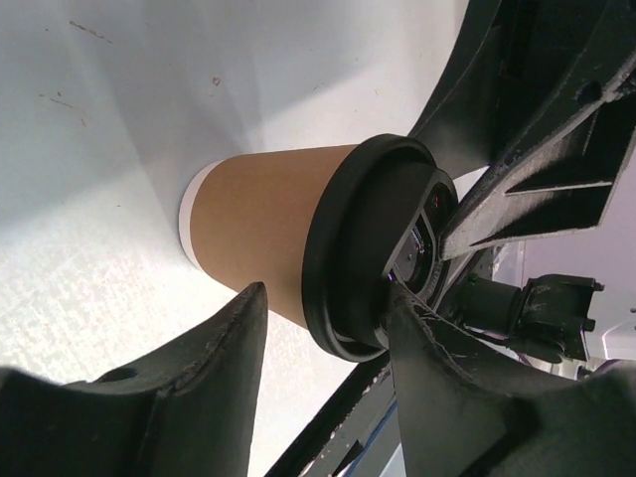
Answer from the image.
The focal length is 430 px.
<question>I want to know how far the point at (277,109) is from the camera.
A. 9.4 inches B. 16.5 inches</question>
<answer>A</answer>
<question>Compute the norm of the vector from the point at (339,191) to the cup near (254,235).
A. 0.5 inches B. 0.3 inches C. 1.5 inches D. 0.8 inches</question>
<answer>C</answer>
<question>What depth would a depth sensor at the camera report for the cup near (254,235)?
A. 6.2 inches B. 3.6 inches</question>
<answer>A</answer>
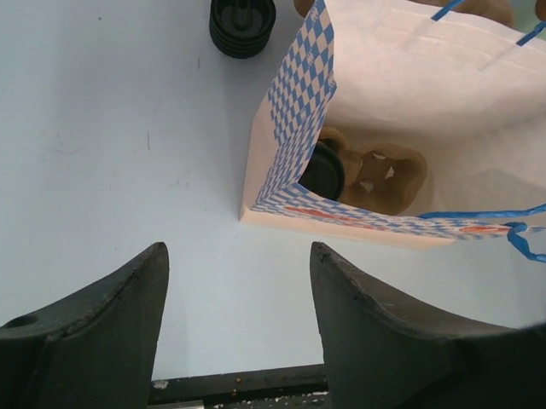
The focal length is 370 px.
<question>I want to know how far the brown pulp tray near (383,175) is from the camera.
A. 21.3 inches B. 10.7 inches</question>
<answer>A</answer>
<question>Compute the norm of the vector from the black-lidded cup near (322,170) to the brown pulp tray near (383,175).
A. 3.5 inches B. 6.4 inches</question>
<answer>B</answer>
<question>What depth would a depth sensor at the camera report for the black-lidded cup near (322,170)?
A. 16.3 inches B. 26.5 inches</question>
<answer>A</answer>
